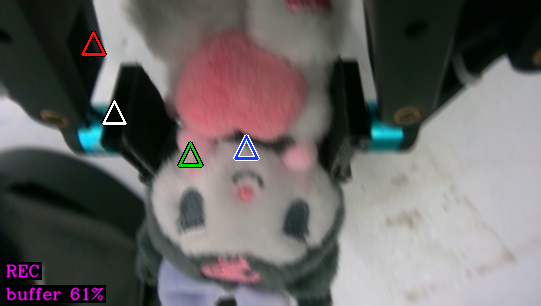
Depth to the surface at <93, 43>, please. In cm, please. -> 7.6
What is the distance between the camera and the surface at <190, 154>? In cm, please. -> 8.2
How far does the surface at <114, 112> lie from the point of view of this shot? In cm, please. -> 8.0
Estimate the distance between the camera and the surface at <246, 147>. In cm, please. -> 8.3
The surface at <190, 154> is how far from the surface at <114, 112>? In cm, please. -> 2.5
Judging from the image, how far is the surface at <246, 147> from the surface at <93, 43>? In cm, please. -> 5.1
